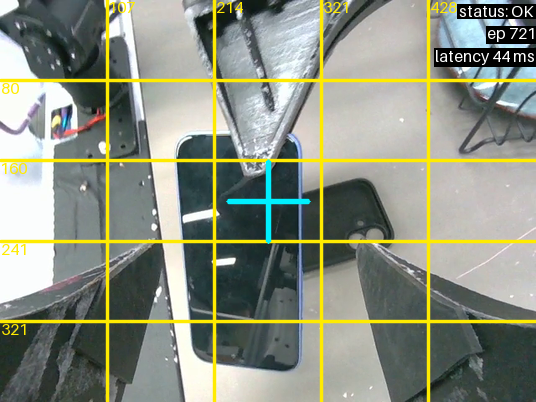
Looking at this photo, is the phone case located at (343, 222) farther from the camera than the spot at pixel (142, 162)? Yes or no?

no

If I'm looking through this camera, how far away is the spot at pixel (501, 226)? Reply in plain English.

The distance between the lens and the spot at pixel (501, 226) is 307 mm.

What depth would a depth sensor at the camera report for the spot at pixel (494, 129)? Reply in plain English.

The range from the camera to the spot at pixel (494, 129) is 344 mm.

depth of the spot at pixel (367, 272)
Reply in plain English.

The spot at pixel (367, 272) is at a depth of 136 mm.

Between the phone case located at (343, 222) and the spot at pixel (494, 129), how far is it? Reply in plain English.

From the spot at pixel (494, 129) to the phone case located at (343, 222) it is 194 mm.

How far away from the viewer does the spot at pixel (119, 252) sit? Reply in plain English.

From the lens, the spot at pixel (119, 252) is about 336 mm away.

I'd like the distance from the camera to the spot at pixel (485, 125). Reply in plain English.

In this image, the depth of the spot at pixel (485, 125) is roughly 347 mm.

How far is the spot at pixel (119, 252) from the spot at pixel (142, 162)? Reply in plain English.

The distance of the spot at pixel (119, 252) from the spot at pixel (142, 162) is about 106 mm.

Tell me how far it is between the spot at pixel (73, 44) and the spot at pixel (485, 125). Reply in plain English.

From the spot at pixel (73, 44) to the spot at pixel (485, 125) it is 424 mm.

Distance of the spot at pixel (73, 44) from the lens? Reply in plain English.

The spot at pixel (73, 44) is at a depth of 308 mm.

